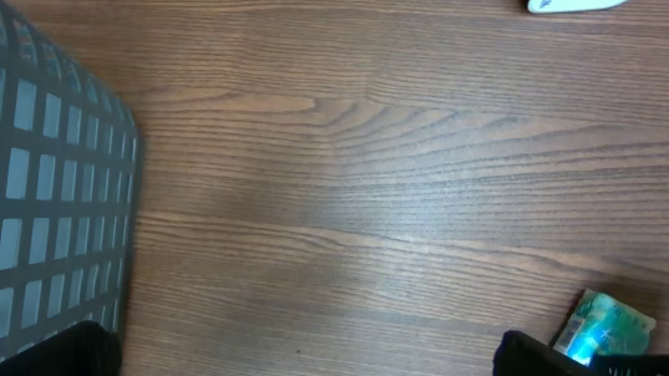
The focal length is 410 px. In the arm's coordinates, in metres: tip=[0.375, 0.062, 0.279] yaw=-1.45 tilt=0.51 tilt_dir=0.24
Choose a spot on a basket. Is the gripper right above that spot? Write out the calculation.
Basket: pixel (15, 192)
Spot straight below the gripper: (322, 257)
Error right in the image ≈ -0.157 m
Error up in the image ≈ 0.044 m
Image right, in the arm's axes = (cos(yaw), sin(yaw)) = (cos(-1.45), sin(-1.45)) = (0.121, -0.993)
Image up, in the arm's axes = (-sin(yaw), cos(yaw)) = (0.993, 0.121)
Move = error right × image right + error up × image up = -0.157 × (0.121, -0.993) + 0.044 × (0.993, 0.121) = (0.025, 0.161) m
Target = tip + move = (0.375, 0.062) + (0.025, 0.161) = (0.400, 0.223) m
Distance to move = √(0.025² + 0.161²) = 0.163 m
Lined up (within 0.02 m)? 0.163 ≥ 0.02, so no
